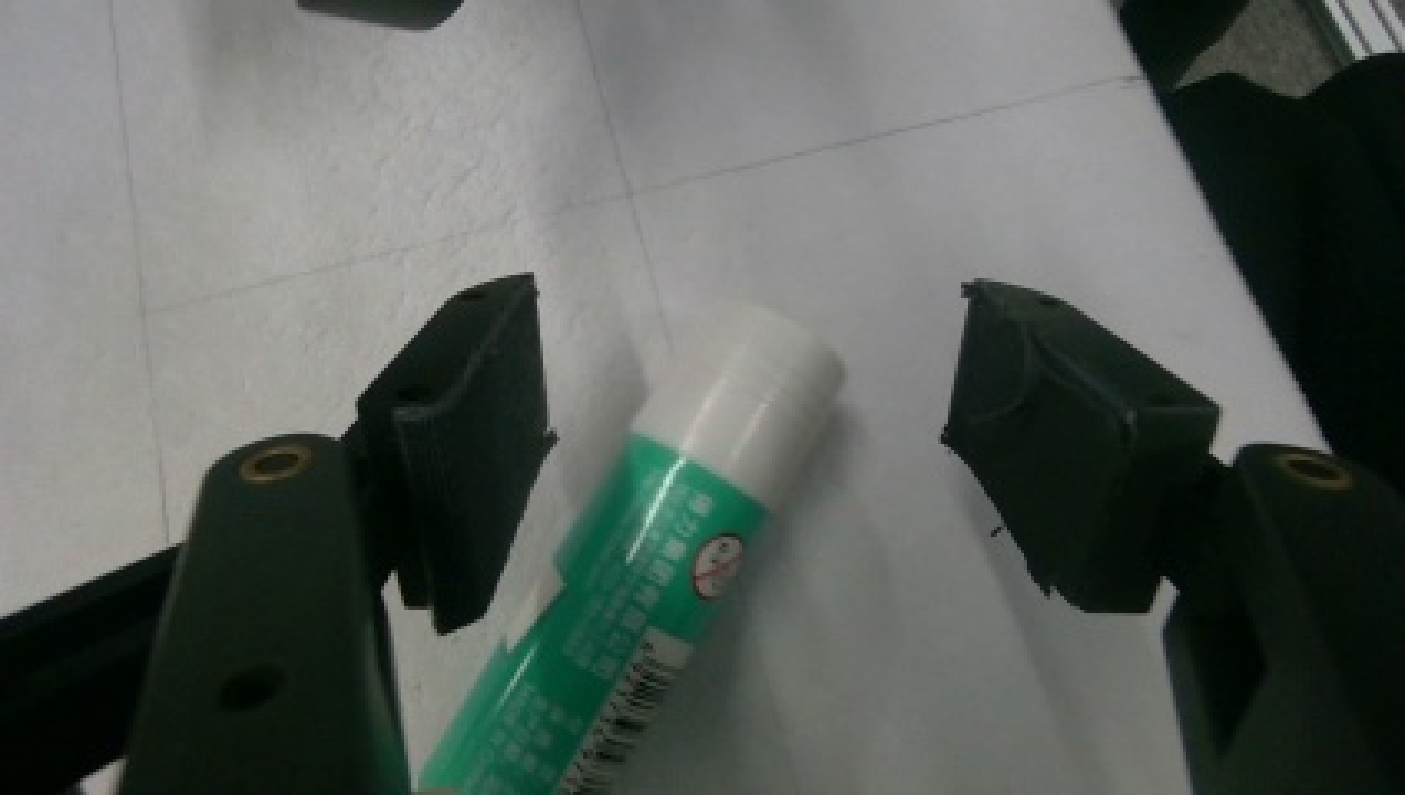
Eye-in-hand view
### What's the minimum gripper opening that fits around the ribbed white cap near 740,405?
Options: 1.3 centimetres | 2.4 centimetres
2.4 centimetres

